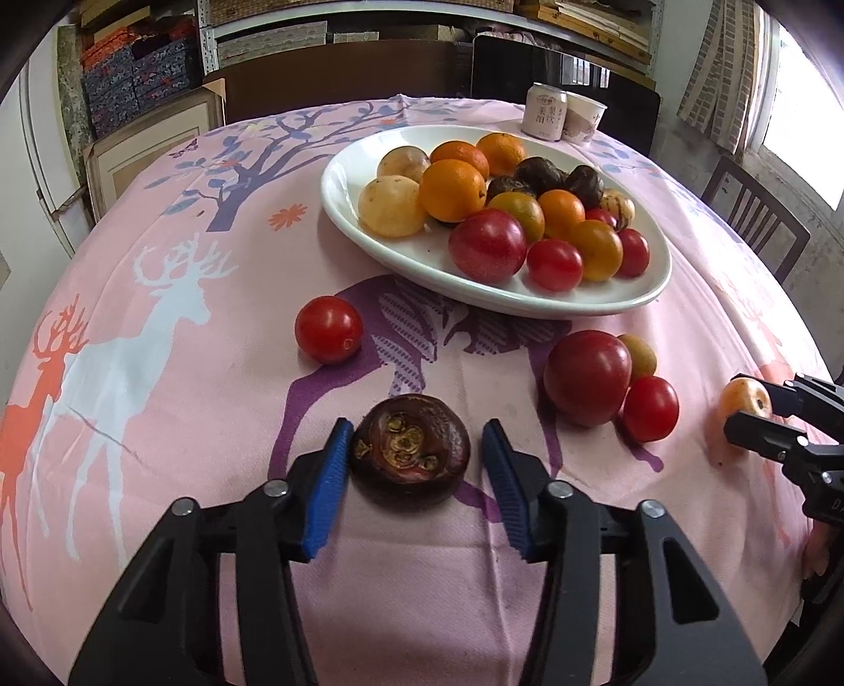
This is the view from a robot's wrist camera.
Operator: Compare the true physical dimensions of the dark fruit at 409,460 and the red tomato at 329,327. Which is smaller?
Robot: The red tomato
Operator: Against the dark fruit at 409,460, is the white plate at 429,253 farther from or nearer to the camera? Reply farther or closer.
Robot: Farther
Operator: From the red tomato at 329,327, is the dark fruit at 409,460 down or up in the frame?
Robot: Down
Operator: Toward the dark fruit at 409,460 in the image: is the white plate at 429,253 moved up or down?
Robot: Down
